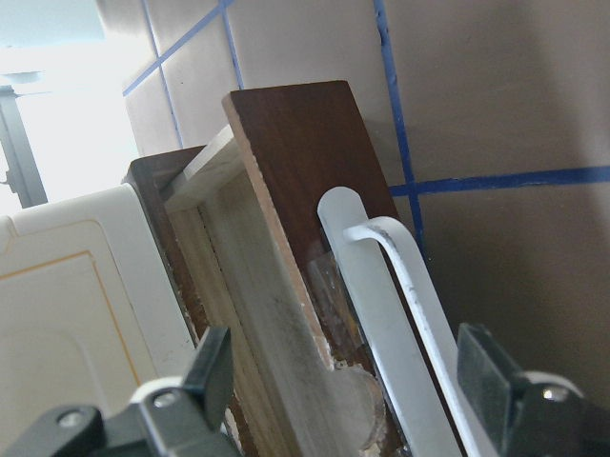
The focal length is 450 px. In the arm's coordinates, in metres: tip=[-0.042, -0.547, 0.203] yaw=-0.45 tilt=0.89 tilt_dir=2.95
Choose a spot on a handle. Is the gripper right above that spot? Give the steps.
Handle: pixel (381, 287)
Spot straight below the gripper: (587, 202)
Error right in the picture ≈ -0.034 m
Error up in the picture ≈ -0.019 m
Picture right, in the arm's axes = (cos(yaw), sin(yaw)) = (cos(-0.45), sin(-0.45)) = (0.900, -0.435)
Picture up, in the arm's axes = (-sin(yaw), cos(yaw)) = (0.435, 0.900)
Move = error right · picture right + error up · picture up = -0.034 · (0.900, -0.435) + (-0.019) · (0.435, 0.900) = (-0.039, -0.002) m
New position = tip + move = (-0.042, -0.547) + (-0.039, -0.002) = (-0.081, -0.549) m
Length of the move = √((-0.039)² + (-0.002)²) = 0.039 m
Lined up (within 0.02 m)? 0.039 ≥ 0.02, so no
